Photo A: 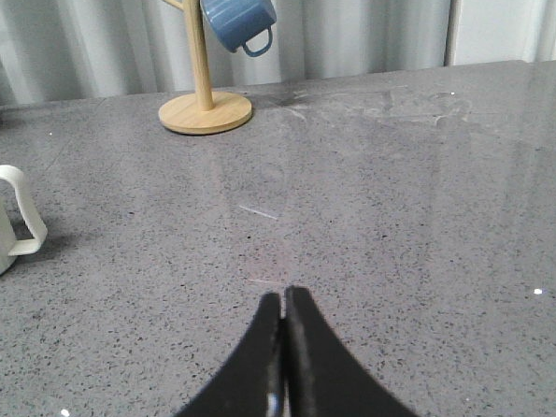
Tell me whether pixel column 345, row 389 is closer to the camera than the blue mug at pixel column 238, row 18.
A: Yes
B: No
A
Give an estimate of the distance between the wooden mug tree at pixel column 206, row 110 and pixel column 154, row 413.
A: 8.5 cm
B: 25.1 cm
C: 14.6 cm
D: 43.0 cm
D
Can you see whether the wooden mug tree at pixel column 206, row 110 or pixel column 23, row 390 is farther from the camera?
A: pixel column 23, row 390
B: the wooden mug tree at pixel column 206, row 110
B
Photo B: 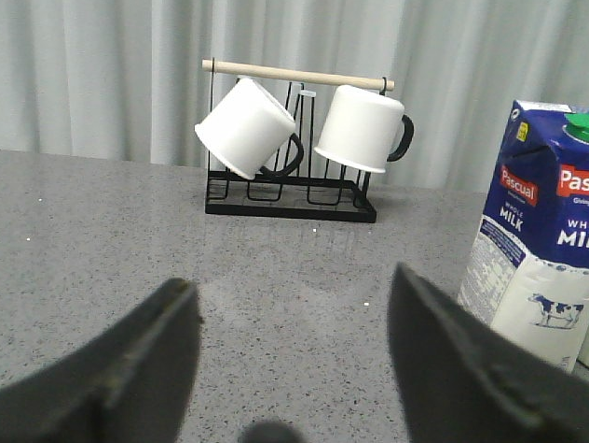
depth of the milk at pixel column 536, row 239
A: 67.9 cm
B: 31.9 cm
B
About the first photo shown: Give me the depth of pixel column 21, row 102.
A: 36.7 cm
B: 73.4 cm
B
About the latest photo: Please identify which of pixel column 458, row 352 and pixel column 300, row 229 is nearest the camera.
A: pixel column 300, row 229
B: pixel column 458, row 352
B
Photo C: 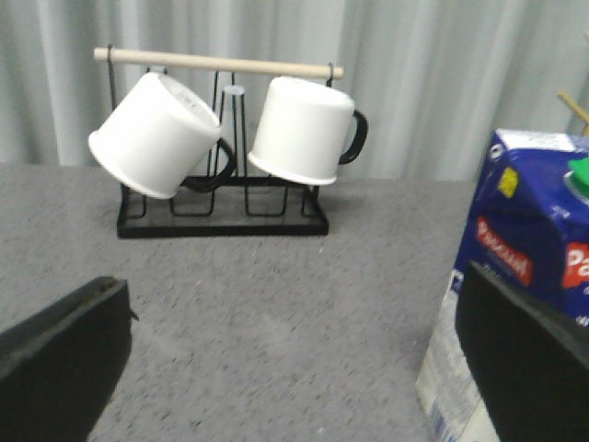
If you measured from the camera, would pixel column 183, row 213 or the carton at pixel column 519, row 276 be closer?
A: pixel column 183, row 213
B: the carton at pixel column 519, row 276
B
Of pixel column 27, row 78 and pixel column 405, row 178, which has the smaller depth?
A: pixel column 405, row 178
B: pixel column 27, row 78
B
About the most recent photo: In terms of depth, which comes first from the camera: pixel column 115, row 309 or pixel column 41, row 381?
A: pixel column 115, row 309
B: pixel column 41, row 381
B
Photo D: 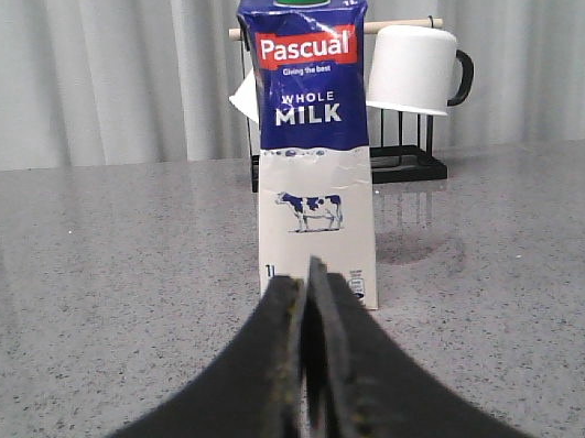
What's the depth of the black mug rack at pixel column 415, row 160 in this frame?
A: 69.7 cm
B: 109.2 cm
A
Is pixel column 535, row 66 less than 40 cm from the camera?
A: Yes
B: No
B
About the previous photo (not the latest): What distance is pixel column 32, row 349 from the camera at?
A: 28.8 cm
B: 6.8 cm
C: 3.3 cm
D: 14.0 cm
B
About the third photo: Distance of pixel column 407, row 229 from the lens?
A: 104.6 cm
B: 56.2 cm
B
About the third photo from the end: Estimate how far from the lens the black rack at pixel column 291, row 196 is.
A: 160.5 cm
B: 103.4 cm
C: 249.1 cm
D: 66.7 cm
D
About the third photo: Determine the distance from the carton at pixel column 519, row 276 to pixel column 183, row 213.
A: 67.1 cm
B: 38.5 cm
B
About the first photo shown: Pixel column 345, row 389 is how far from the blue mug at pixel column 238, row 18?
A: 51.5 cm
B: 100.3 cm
A
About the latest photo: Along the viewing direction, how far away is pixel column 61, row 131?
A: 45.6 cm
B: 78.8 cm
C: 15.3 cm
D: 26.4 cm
B
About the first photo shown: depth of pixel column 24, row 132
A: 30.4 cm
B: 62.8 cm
B
